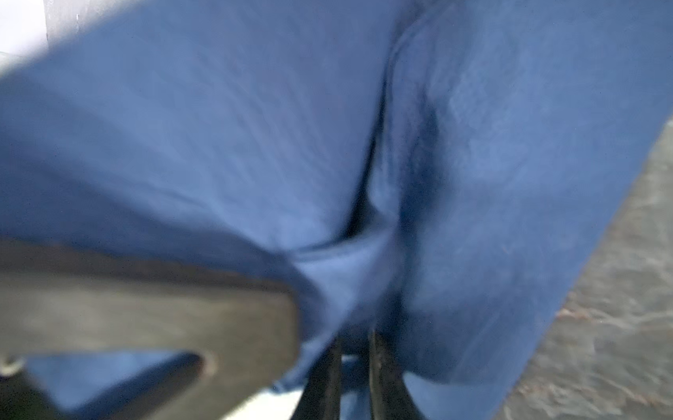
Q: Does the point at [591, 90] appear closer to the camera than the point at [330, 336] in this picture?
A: yep
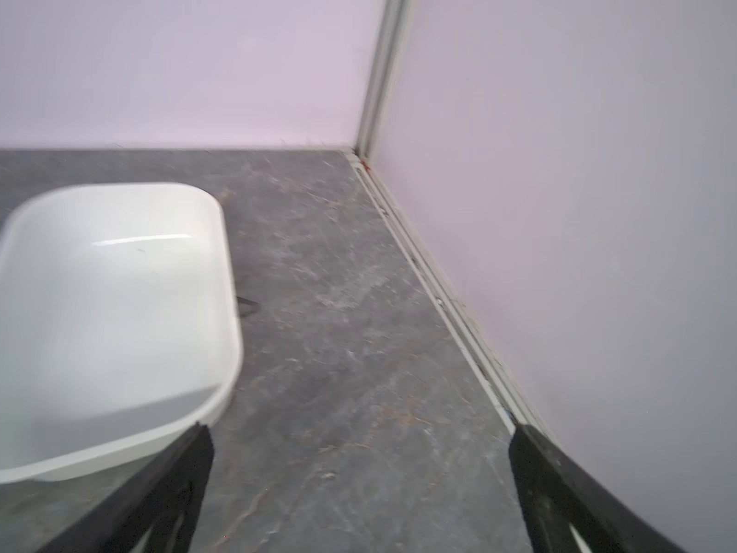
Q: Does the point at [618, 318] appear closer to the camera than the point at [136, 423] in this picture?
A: nope
